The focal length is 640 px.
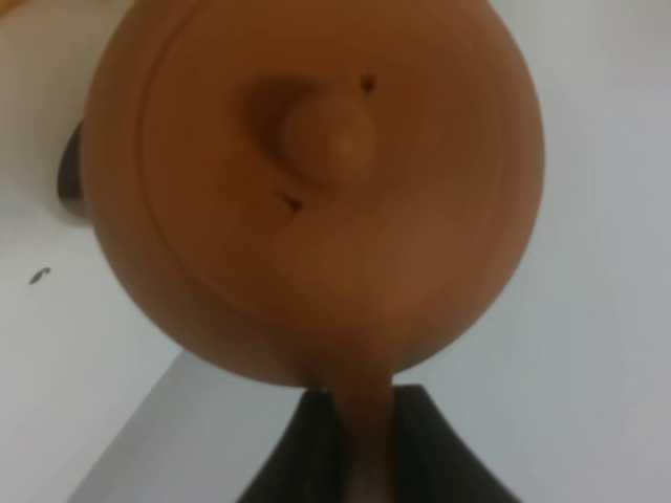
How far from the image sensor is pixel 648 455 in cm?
44.9

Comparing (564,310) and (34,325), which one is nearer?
(34,325)

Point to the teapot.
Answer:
[315, 189]

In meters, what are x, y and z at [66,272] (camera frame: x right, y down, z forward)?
(-0.123, 0.009, 0.293)

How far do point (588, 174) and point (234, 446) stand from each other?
314 millimetres

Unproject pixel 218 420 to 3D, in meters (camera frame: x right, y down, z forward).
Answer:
(-0.088, 0.124, 0.473)

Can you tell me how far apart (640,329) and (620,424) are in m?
0.07

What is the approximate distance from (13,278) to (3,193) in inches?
2.00

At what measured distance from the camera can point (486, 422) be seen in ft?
1.55

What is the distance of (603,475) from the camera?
459mm

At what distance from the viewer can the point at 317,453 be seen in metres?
0.09

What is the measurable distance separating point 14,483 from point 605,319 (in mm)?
380

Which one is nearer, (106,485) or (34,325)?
(34,325)

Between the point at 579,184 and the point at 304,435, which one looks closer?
the point at 304,435

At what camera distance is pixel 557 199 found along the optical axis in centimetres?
44.0

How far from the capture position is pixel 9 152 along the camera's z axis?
20.9 cm

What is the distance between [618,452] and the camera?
17.90 inches

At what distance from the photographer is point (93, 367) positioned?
365 mm
